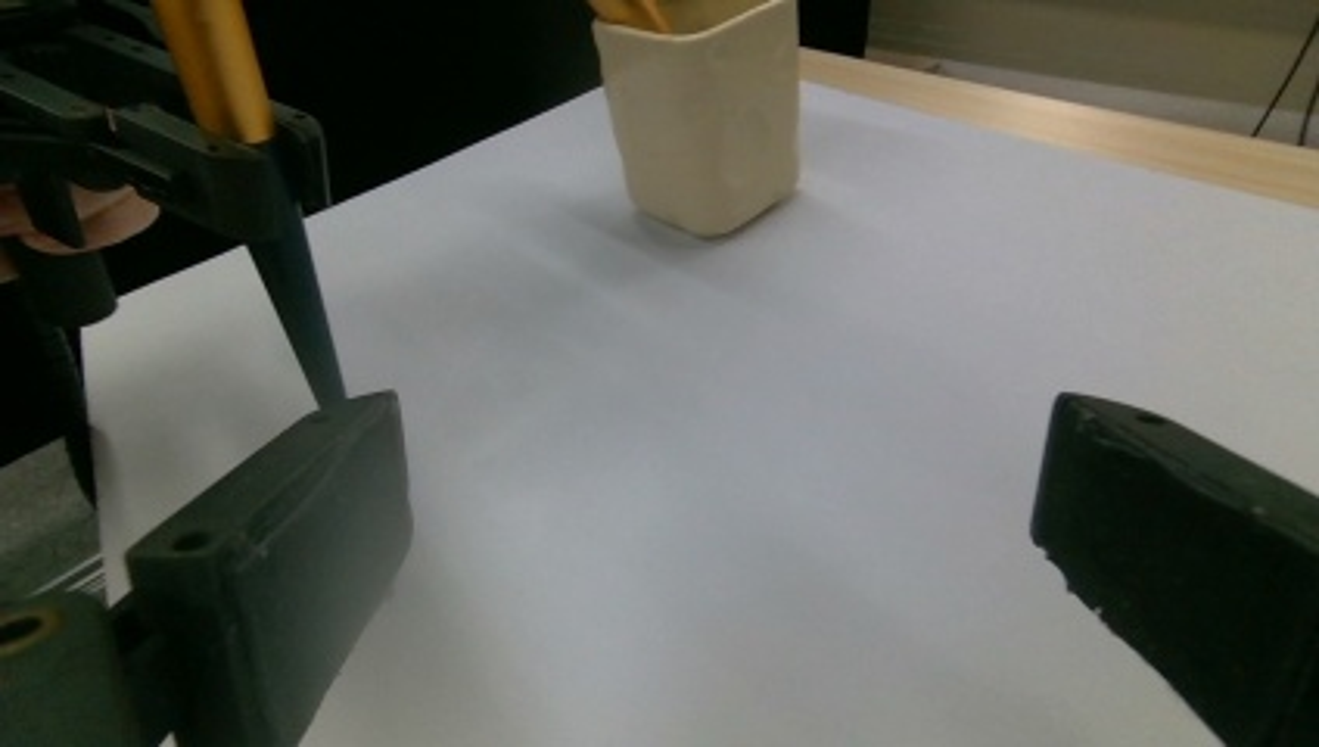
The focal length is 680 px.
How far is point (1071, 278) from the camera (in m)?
0.299
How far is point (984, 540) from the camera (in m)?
0.217
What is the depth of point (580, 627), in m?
0.219
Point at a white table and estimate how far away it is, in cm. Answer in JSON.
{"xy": [748, 452], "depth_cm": 25.9}
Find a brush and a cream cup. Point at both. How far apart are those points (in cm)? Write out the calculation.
Brush: pixel (300, 303), depth ≈ 19.6 cm
Cream cup: pixel (704, 119), depth ≈ 31.8 cm
Offset across the image ≈ 16.0 cm
Depth offset = 31.8 − 19.6 = 12.2 cm
Total distance = √(offset across the image² + depth offset²) = √(16.0² + 12.2²) = 20.1 cm
